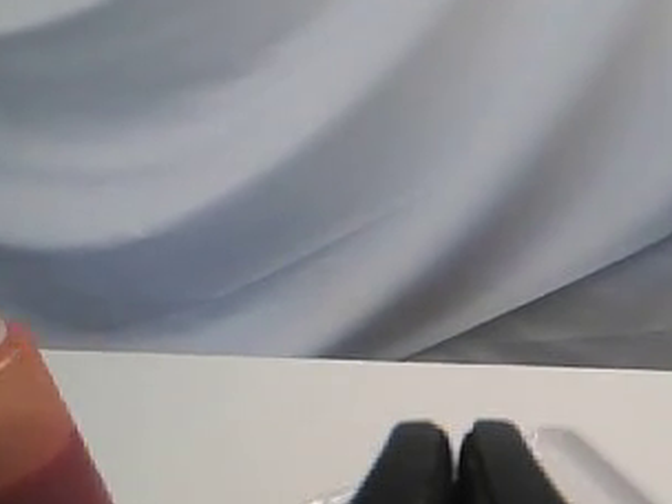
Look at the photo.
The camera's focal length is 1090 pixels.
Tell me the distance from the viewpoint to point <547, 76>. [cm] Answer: 124.6 centimeters
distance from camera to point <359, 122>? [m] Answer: 1.382 meters
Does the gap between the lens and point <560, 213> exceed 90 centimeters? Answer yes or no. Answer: yes
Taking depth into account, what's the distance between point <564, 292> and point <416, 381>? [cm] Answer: 52.8 centimeters
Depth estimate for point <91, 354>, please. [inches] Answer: 44.5 inches
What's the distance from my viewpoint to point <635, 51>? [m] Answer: 1.192 meters
